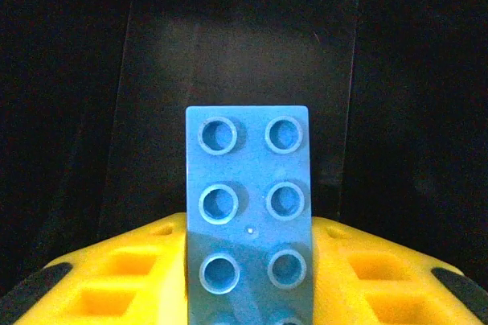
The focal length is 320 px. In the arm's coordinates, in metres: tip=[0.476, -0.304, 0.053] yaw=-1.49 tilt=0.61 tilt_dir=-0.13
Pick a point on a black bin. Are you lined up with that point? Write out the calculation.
Black bin: pixel (233, 41)
Where the gripper would land, going straight down: (251, 233)
Error right in the image ≈ -0.003 m
Error up in the image ≈ 0.071 m
Image right, in the arm's axes = (cos(yaw), sin(yaw)) = (cos(-1.49), sin(-1.49)) = (0.081, -0.997)
Image up, in the arm's axes = (-sin(yaw), cos(yaw)) = (0.997, 0.081)
Move = error right × image right + error up × image up = -0.003 × (0.081, -0.997) + 0.071 × (0.997, 0.081) = (0.071, 0.009) m
New position = tip + move = (0.476, -0.304) + (0.071, 0.009) = (0.547, -0.295) m
Distance to move = √(0.071² + 0.009²) = 0.072 m
Lined up (within 0.02 m)? 0.072 ≥ 0.02, so no
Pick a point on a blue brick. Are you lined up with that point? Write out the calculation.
Blue brick: pixel (248, 185)
Where the gripper would land, going straight down: (251, 233)
Error right in the image ≈ -0.004 m
Error up in the image ≈ 0.015 m
Image right, in the arm's axes = (cos(yaw), sin(yaw)) = (cos(-1.49), sin(-1.49)) = (0.081, -0.997)
Image up, in the arm's axes = (-sin(yaw), cos(yaw)) = (0.997, 0.081)
Move = error right × image right + error up × image up = -0.004 × (0.081, -0.997) + 0.015 × (0.997, 0.081) = (0.015, 0.005) m
New position = tip + move = (0.476, -0.304) + (0.015, 0.005) = (0.491, -0.299) m
Distance to move = √(0.015² + 0.005²) = 0.016 m
Lined up (within 0.02 m)? 0.016 < 0.02, so yes
